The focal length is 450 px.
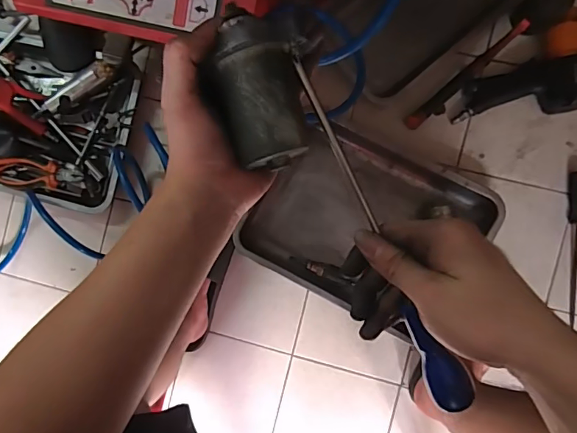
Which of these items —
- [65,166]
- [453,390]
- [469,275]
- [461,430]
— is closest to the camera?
[469,275]

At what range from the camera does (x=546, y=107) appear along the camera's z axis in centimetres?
84.6

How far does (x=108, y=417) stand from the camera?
10.56 inches

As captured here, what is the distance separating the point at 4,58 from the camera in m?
0.80

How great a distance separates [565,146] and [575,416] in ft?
2.37

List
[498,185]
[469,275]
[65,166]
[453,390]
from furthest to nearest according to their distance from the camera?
1. [498,185]
2. [65,166]
3. [453,390]
4. [469,275]

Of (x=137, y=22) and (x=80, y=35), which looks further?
(x=80, y=35)

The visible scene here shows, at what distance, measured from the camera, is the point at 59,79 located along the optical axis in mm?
846

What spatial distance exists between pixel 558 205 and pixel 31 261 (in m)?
0.99

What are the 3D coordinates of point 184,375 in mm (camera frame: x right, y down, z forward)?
(-200, 300, 812)

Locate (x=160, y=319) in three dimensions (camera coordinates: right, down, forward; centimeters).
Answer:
(-8.6, 6.8, 28.2)

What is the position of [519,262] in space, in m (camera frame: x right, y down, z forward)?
(0.388, 0.081, 0.835)

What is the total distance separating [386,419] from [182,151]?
0.74 meters

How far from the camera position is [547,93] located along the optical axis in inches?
32.74

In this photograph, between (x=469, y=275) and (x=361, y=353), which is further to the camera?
(x=361, y=353)

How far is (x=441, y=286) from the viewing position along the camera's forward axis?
11.04 inches

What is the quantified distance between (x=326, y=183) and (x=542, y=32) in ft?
1.44

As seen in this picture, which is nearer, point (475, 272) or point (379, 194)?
point (475, 272)

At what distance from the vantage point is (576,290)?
0.86 m

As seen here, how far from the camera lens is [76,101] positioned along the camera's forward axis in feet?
2.64

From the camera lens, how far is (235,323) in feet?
2.71

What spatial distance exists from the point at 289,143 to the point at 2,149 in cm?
70.3

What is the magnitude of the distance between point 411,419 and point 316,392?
0.17m
